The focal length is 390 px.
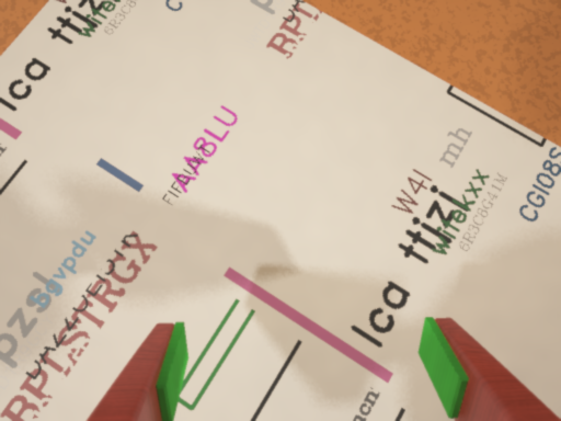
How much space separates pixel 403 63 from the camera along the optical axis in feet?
0.553

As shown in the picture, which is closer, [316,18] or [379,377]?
[379,377]

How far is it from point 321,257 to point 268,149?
49 mm

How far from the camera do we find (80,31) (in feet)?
0.552

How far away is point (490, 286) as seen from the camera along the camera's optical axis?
151 millimetres

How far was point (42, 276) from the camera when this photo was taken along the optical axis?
0.148m

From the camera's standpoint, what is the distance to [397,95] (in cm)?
16.5

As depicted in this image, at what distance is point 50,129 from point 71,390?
0.102 meters

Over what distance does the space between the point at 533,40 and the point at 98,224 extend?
7.97 inches

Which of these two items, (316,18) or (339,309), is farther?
(316,18)

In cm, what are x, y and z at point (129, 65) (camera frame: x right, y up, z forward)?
(-6.4, 6.2, 16.6)

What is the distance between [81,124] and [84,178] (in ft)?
0.076

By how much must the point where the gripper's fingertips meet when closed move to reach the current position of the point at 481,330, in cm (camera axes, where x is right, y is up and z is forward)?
(7.0, -1.0, 3.7)

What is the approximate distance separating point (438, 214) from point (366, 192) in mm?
30

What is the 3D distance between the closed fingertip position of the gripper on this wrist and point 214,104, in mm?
102

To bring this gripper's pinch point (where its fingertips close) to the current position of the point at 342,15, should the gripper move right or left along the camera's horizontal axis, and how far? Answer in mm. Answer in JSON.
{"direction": "right", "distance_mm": 21}

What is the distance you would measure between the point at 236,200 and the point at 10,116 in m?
0.100

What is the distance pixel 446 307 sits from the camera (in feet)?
0.488

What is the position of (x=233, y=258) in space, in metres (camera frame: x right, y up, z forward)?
(-0.018, -0.019, 0.151)

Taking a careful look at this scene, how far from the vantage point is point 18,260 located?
5.85 inches

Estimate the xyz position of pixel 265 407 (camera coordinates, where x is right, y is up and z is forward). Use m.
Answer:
(-0.005, -0.071, 0.140)

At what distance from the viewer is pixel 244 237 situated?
0.500ft

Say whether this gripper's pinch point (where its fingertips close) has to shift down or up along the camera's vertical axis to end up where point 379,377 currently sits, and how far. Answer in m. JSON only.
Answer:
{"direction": "down", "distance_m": 0.026}

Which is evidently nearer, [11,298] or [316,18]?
[11,298]

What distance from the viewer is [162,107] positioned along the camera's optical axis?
0.162 metres
